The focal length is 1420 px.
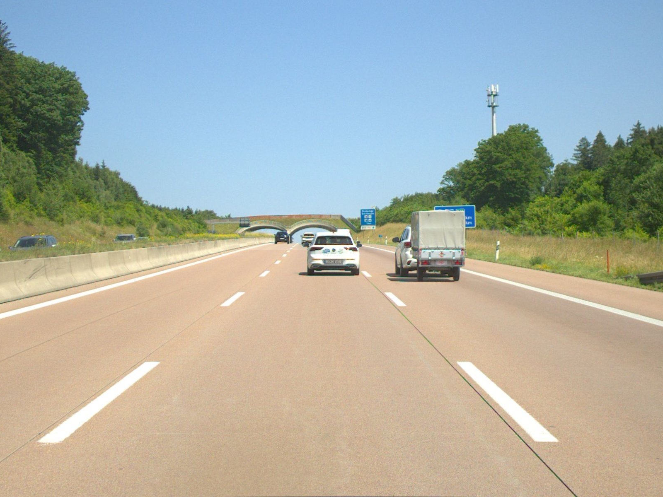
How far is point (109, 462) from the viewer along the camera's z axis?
29.9 ft

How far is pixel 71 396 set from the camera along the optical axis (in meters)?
12.6

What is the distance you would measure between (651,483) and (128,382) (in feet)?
21.2

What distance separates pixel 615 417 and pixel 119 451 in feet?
13.6

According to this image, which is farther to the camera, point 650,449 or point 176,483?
point 650,449

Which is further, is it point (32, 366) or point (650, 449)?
point (32, 366)

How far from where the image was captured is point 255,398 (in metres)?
12.5

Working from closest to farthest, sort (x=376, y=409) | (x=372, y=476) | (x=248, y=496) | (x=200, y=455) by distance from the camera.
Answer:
(x=248, y=496) < (x=372, y=476) < (x=200, y=455) < (x=376, y=409)

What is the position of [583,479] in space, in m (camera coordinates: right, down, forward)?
(1.52, 1.39, 8.56)

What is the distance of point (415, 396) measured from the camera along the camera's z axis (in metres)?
12.7

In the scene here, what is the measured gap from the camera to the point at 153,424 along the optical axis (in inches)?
427

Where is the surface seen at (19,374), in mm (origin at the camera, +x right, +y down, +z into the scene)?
(-3155, 1269, 14395)

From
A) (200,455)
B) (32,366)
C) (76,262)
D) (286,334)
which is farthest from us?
(76,262)

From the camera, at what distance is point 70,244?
40.2 m

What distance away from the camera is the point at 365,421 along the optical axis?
1107cm

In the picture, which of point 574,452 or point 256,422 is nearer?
point 574,452

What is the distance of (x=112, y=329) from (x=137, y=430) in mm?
10159

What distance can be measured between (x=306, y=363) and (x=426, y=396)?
3.12 metres

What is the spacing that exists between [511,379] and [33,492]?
22.9 feet

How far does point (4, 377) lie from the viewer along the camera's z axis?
1405cm

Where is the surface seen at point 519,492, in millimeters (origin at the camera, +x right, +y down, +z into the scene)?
(1084, 1401, 8195)

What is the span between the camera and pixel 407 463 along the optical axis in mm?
9129

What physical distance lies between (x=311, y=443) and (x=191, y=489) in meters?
1.86
